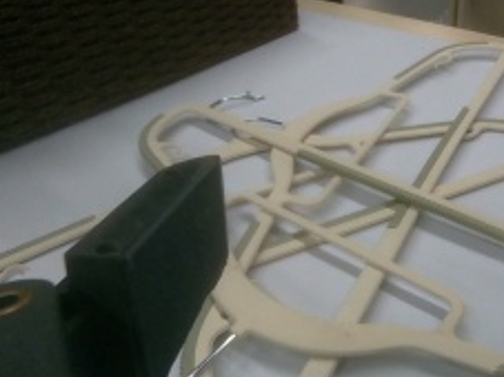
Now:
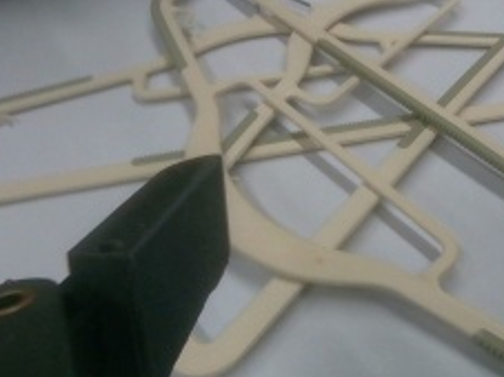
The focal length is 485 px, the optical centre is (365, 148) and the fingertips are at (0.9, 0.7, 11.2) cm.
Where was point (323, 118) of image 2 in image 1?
[317, 217]
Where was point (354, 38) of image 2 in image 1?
[327, 145]
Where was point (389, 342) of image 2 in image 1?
out of view
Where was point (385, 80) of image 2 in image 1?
[363, 174]
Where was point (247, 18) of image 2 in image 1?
[227, 143]
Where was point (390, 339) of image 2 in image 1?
out of view
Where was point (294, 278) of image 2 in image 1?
[328, 355]
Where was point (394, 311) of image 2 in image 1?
[420, 369]
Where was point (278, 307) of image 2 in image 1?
out of view
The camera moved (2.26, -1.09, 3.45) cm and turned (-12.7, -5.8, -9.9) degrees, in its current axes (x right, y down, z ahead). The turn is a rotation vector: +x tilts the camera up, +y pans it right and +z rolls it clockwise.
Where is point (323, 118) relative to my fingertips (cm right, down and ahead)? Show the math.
Match in image 1: (317, 217)
Lens distortion: small
Without the rotation = (317, 217) rotated by (12.7, 5.8, 9.9) degrees = (365, 104)
Disparity in x = 365 - 323 = 42 px
Pixels from centre = 365 - 365 = 0 px
Depth = (focal length * move right - pixels from centre * move ahead) / disparity = (485 * 2.26 - 0 * 3.45) / 42 = (1096.1 - 0) / 42 = 1096.1 / 42 = 26.1 cm
Right of the camera = (x - centre x) * depth / focal length = (323 - 365) * 26.1 / 485 = -2.3 cm
Down from the camera = (y - centre y) * depth / focal length = (118 - 148) * 26.1 / 485 = -1.6 cm
Offset = (right, down, depth) - fingertips = (-2.3, -1.6, 26.1) - (0.9, 0.7, 11.2) = (-3.2, -2.3, 14.9) cm
Would the fingertips close on that exact spot? no
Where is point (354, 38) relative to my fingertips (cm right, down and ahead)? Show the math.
Match in image 1: (327, 145)
Lens distortion: small
Without the rotation = (327, 145) rotated by (12.7, 5.8, 9.9) degrees = (386, 34)
Disparity in x = 386 - 354 = 32 px
Pixels from centre = 386 - 365 = 21 px
Depth = (focal length * move right - pixels from centre * move ahead) / disparity = (485 * 2.26 - 21 * 3.45) / 32 = (1096.1 - 72.45) / 32 = 1023.65 / 32 = 32.0 cm
Right of the camera = (x - centre x) * depth / focal length = (354 - 365) * 32.0 / 485 = -0.7 cm
Down from the camera = (y - centre y) * depth / focal length = (38 - 148) * 32.0 / 485 = -7.3 cm
Offset = (right, down, depth) - fingertips = (-0.7, -7.3, 32.0) - (0.9, 0.7, 11.2) = (-1.6, -8.0, 20.8) cm
Would the fingertips close on that exact spot? no
